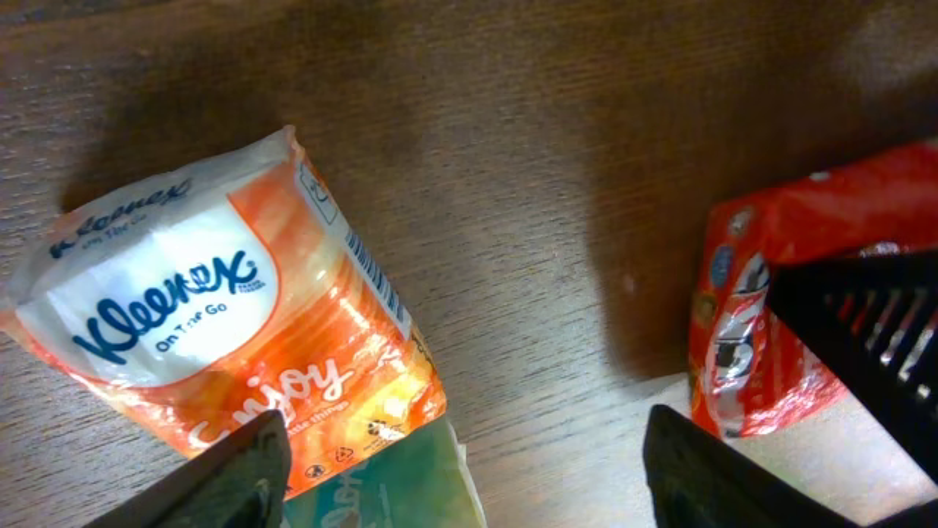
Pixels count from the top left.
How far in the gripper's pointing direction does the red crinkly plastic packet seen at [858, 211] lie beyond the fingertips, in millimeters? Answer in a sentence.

To be level with the red crinkly plastic packet seen at [858, 211], the gripper must still advance 57 mm.

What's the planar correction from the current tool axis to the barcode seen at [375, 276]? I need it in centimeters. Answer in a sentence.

It's 1.8 cm to the left and 2.7 cm up in the gripper's frame.

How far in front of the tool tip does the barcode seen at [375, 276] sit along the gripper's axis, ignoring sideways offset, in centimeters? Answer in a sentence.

For the fingertips to be even with the barcode seen at [375, 276], the arm must advance 1.6 cm.

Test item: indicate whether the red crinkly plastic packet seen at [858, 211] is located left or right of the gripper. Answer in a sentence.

Relative to the end effector, the red crinkly plastic packet seen at [858, 211] falls on the right.

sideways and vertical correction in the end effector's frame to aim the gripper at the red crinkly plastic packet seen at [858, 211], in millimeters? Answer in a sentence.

The gripper should go 111 mm to the right and 27 mm up.

